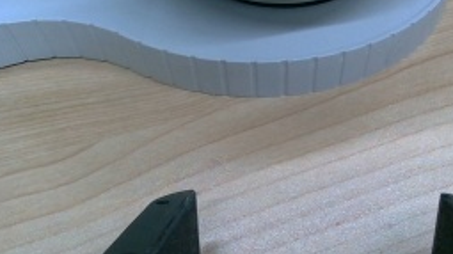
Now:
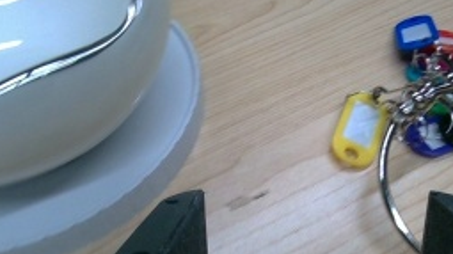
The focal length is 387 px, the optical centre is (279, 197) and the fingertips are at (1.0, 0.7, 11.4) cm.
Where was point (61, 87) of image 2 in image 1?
out of view
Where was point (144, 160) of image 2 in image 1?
[393, 18]
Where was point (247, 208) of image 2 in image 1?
out of view
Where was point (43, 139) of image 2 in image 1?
out of view
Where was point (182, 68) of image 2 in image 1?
out of view
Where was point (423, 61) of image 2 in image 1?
out of view
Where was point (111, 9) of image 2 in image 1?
out of view
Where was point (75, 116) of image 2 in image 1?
out of view
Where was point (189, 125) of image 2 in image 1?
out of view
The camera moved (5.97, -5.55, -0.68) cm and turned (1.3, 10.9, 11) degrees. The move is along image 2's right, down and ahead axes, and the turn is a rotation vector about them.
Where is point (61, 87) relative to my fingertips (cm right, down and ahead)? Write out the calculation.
In image 1: out of view, so can't triangulate
Estimated depth ≈ 10.0 cm
Right of the camera = (x - centre x) * depth / focal length = (61 - 279) * 10.0 / 387 = -5.6 cm
Down from the camera = (y - centre y) * depth / focal length = (87 - 197) * 10.0 / 387 = -2.8 cm
Offset = (right, down, depth) - fingertips = (-5.6, -2.8, 10.0) - (1.0, 0.7, 11.4) = (-6.6, -3.5, -1.4) cm
Between the fingers? no
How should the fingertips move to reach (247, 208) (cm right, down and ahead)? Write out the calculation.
In image 1: out of view, so can't triangulate
Estimated depth ≈ 16.1 cm
Right of the camera = (x - centre x) * depth / focal length = (247 - 279) * 16.1 / 387 = -1.3 cm
Down from the camera = (y - centre y) * depth / focal length = (208 - 197) * 16.1 / 387 = 0.5 cm
Offset = (right, down, depth) - fingertips = (-1.3, 0.5, 16.1) - (1.0, 0.7, 11.4) = (-2.3, -0.2, 4.7) cm
Between the fingers? no
